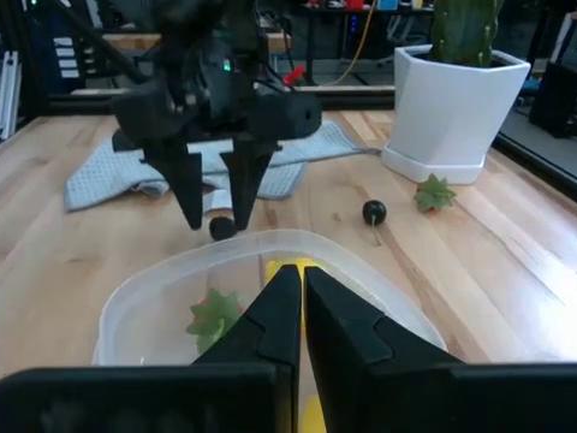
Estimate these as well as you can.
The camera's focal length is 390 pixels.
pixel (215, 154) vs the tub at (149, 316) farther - pixel (215, 154)
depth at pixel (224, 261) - 277mm
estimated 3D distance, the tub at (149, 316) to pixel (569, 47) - 4486mm
